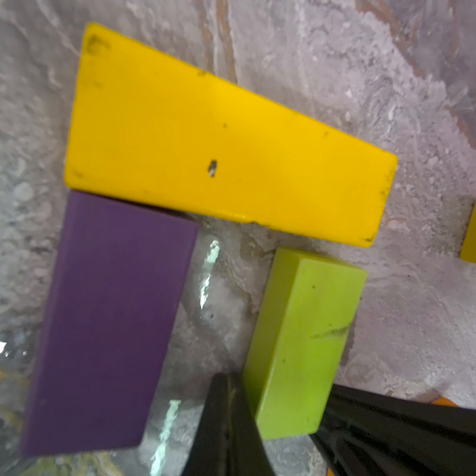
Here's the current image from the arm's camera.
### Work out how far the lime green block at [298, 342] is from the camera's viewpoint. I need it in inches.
Roughly 3.4 inches.

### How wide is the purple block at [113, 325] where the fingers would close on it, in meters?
Roughly 0.028 meters.

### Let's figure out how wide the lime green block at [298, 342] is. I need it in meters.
Roughly 0.032 meters.

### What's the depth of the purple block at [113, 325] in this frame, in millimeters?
Roughly 63 millimeters.

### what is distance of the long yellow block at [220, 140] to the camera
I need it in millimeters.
Roughly 63 millimeters.

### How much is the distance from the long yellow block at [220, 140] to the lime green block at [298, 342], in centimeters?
Roughly 6.3 centimeters.

